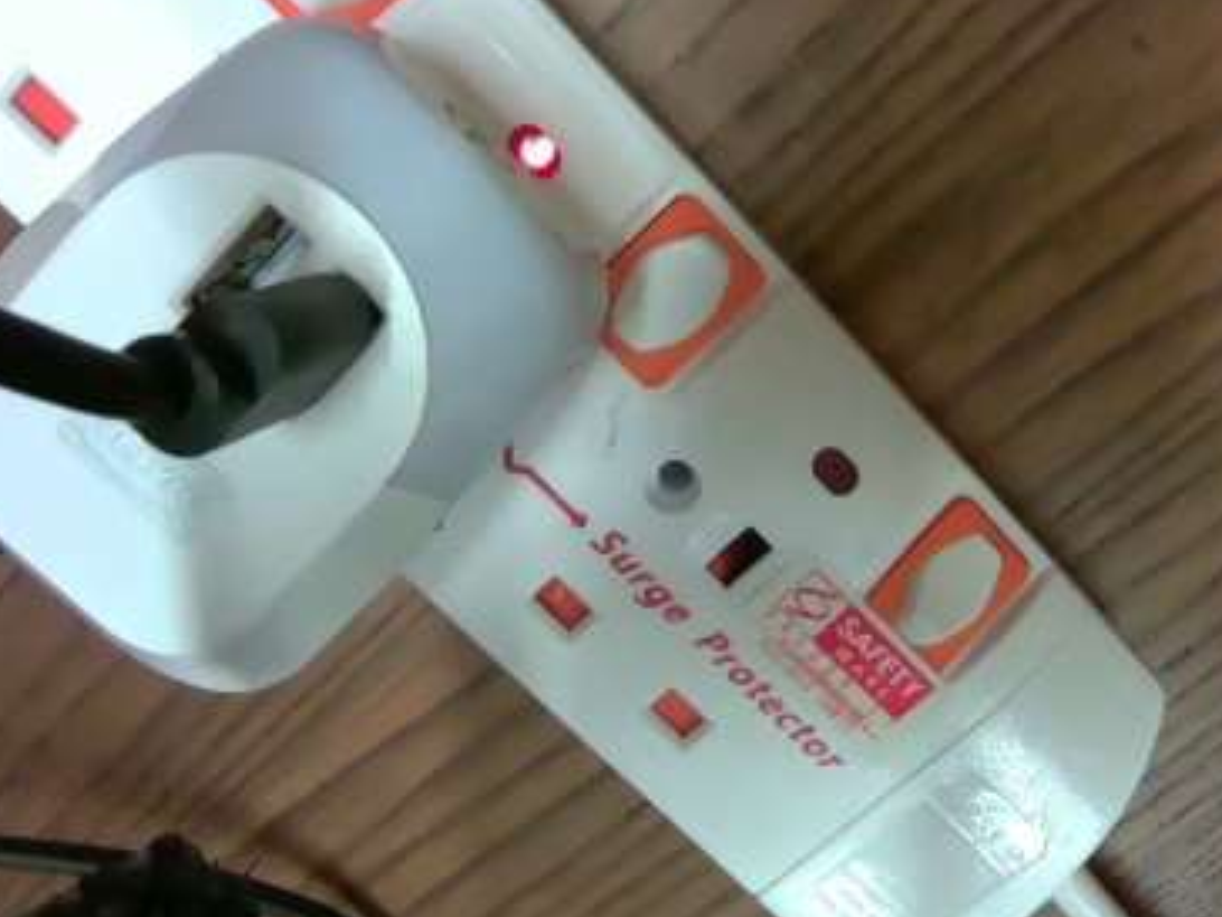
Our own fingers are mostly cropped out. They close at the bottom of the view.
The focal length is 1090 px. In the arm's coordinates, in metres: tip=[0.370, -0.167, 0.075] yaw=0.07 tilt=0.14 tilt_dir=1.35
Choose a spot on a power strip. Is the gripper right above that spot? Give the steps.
Power strip: at (740, 569)
Going straight down, the gripper lands at: (758, 645)
Gap right in the image: about -0.002 m
Gap up in the image: about 0.011 m
Image right, in the arm's axes = (cos(yaw), sin(yaw)) = (cos(0.07), sin(0.07)) = (0.998, 0.070)
Image up, in the arm's axes = (-sin(yaw), cos(yaw)) = (-0.070, 0.998)
Move = gap right * image right + gap up * image up = -0.002 * (0.998, 0.070) + 0.011 * (-0.070, 0.998) = (-0.003, 0.011) m
New position = tip + move = (0.370, -0.167) + (-0.003, 0.011) = (0.367, -0.156) m
Length of the move = sqrt((-0.003)^2 + 0.011^2) = 0.011 m
Lined up (within 0.02 m)? 0.011 < 0.02, so yes
